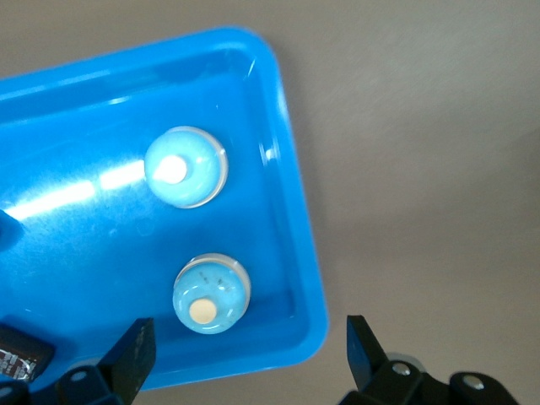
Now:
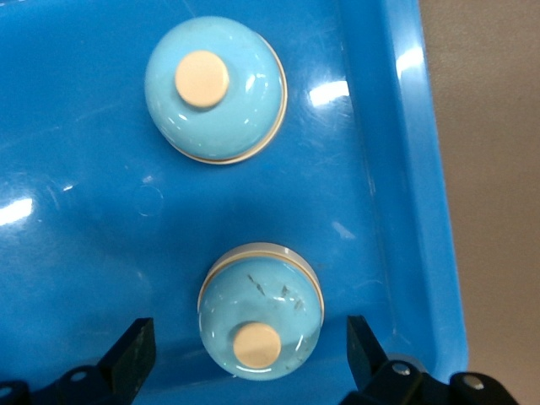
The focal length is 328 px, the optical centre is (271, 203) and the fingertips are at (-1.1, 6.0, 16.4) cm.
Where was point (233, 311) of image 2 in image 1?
[191, 293]
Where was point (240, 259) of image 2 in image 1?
[197, 263]
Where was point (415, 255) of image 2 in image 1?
[295, 260]
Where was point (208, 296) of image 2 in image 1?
[178, 285]
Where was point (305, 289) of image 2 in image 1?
[233, 280]
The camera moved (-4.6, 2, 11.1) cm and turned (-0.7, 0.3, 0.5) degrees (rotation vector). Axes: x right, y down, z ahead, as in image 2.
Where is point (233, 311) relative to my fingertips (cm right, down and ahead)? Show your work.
In image 1: (191, 293)
Lens distortion: small
Corrected for the turn = (191, 293) rotated by (0.7, -0.3, -0.5) degrees = (190, 290)
Shift in x = 190 - 233 = -43 px
Pixels from centre = 190 - 271 = -81 px
Depth = (focal length * move right - pixels from centre * move ahead) / shift = (328 * (-4.6) - (-81) * 11.1) / (-43) = (-1508.8 - (-899.1)) / (-43) = -609.7 / (-43) = 14.2 cm
Right of the camera = (x - centre x) * depth / focal length = (233 - 271) * 14.2 / 328 = -1.6 cm
Down from the camera = (y - centre y) * depth / focal length = (311 - 203) * 14.2 / 328 = 4.7 cm
From the fingertips = (right, down, depth) - fingertips = (-1.6, 4.7, 14.2) - (-1.1, 6.0, 16.4) = (-0.5, -1.3, -2.2) cm
Is that point where the fingertips would close? maybe
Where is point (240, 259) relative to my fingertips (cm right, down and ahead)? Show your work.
In image 1: (197, 263)
Lens distortion: small
Corrected for the turn = (197, 263) rotated by (0.7, -0.3, -0.5) degrees = (196, 260)
Shift in x = 196 - 240 = -44 px
Pixels from centre = 196 - 271 = -75 px
Depth = (focal length * move right - pixels from centre * move ahead) / shift = (328 * (-4.6) - (-75) * 11.1) / (-44) = (-1508.8 - (-832.5)) / (-44) = -676.3 / (-44) = 15.4 cm
Right of the camera = (x - centre x) * depth / focal length = (240 - 271) * 15.4 / 328 = -1.5 cm
Down from the camera = (y - centre y) * depth / focal length = (259 - 203) * 15.4 / 328 = 2.6 cm
From the fingertips = (right, down, depth) - fingertips = (-1.5, 2.6, 15.4) - (-1.1, 6.0, 16.4) = (-0.4, -3.4, -1.0) cm
Is that point where the fingertips would close? no
